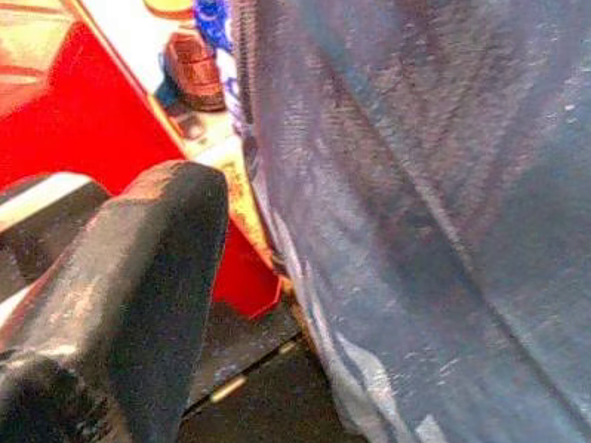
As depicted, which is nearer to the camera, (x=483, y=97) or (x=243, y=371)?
(x=483, y=97)

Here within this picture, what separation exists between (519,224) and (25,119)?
307mm

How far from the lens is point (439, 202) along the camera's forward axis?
24.3cm

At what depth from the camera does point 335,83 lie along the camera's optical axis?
287mm

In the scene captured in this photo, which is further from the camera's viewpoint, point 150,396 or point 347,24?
point 347,24

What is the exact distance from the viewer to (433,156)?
0.233 m

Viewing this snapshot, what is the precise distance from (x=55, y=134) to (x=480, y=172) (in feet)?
0.969

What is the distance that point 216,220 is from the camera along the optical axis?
0.315ft

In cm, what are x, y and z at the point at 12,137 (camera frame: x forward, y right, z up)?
(38.4, -17.5, 5.3)

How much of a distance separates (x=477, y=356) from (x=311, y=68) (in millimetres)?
165

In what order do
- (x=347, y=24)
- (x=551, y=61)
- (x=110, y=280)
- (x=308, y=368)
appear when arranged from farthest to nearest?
(x=308, y=368) → (x=347, y=24) → (x=551, y=61) → (x=110, y=280)

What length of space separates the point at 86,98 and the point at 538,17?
312 millimetres

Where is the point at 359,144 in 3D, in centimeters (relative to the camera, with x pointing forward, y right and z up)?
(28.9, 3.2, 3.8)

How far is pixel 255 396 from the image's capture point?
2.529 ft

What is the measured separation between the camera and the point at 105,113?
0.410 m

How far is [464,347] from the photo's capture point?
0.278 metres

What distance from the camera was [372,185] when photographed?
0.968 feet

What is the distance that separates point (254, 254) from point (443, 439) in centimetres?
40.6

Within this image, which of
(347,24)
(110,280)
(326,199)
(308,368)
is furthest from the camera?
(308,368)

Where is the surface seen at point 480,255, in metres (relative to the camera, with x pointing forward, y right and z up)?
(0.231, 0.074, -0.013)

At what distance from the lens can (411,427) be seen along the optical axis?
37.7 centimetres

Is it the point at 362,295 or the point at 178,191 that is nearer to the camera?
the point at 178,191

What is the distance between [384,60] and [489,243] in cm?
8.5
